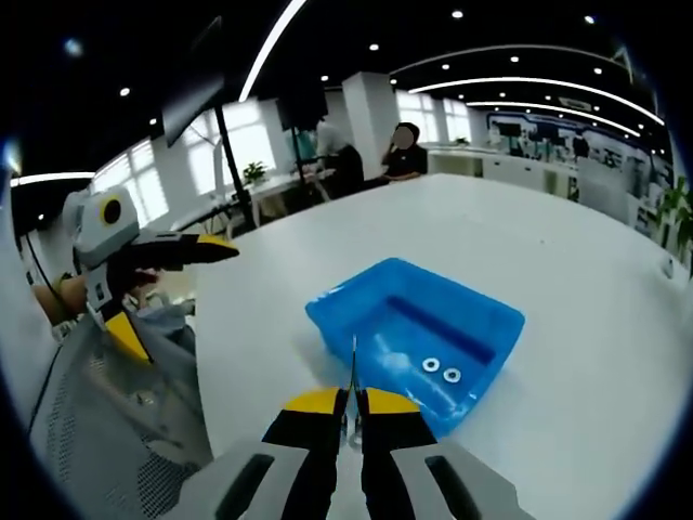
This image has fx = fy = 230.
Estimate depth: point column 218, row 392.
roughly 19.7 cm
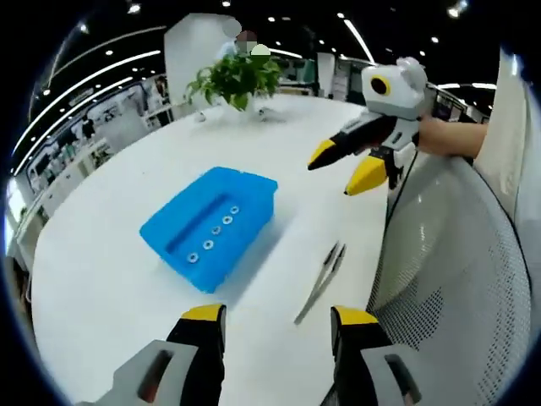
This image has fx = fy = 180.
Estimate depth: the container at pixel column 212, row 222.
roughly 25.9 cm
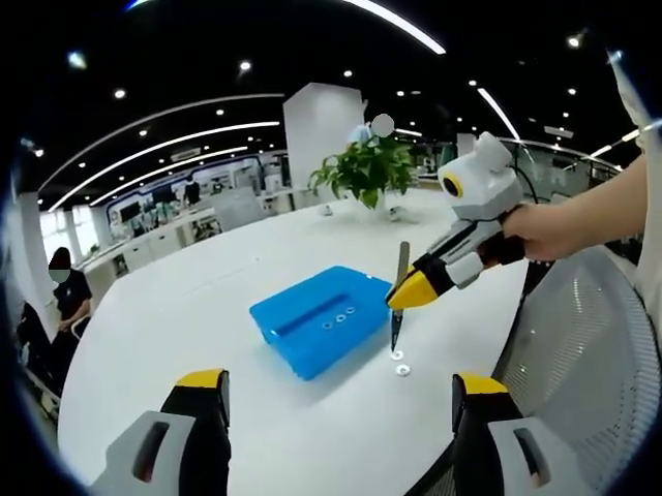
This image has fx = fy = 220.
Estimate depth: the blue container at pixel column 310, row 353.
roughly 21.1 cm
